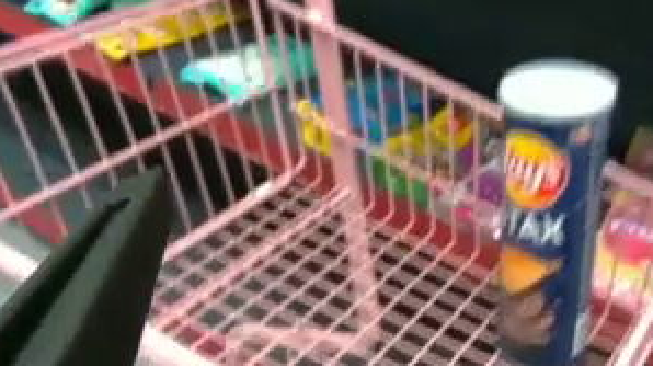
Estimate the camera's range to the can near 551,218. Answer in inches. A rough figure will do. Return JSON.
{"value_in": 17}
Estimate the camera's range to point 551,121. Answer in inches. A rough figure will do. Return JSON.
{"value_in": 16}
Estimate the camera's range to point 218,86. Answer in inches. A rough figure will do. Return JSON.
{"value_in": 40}
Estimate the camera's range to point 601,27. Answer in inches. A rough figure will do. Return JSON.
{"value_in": 35}
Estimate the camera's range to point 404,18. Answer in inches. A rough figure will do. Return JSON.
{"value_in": 42}
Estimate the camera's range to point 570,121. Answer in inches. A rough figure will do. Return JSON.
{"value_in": 16}
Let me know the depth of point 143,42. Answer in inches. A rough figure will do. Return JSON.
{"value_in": 46}
